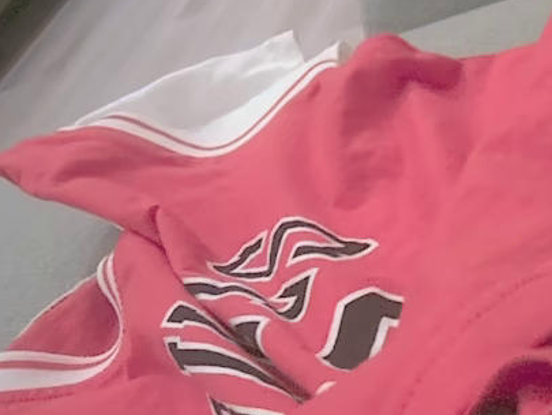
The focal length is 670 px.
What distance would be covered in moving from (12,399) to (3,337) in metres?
0.106

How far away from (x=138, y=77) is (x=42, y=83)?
0.496 metres

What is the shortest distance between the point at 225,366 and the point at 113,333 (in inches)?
3.44

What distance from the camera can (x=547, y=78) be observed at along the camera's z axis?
18.5 centimetres

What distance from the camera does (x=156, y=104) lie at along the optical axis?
1.205 ft

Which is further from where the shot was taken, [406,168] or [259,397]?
[406,168]

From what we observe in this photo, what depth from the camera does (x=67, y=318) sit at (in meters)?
0.303

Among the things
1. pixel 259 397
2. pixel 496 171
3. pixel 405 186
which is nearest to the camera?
pixel 496 171

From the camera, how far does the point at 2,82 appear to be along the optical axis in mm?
2484

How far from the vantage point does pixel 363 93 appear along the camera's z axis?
27.6 cm

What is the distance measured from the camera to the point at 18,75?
2432 mm

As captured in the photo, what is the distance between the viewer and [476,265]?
0.139 m

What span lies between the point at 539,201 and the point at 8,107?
7.405 ft

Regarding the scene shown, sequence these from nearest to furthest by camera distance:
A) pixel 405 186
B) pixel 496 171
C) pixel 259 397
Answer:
pixel 496 171 → pixel 259 397 → pixel 405 186

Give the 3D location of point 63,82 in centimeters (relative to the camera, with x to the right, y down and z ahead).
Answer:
(-52.0, -30.3, 213.7)

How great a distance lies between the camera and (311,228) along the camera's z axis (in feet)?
0.825

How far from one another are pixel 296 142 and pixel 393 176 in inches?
2.02

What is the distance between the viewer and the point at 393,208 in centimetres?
24.1

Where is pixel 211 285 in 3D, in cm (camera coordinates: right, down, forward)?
(-2.1, 2.7, 24.9)

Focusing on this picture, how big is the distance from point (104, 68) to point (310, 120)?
5.930 ft

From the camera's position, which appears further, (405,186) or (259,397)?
(405,186)

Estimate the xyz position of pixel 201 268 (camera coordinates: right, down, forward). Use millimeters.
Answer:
(-26, 22, 265)
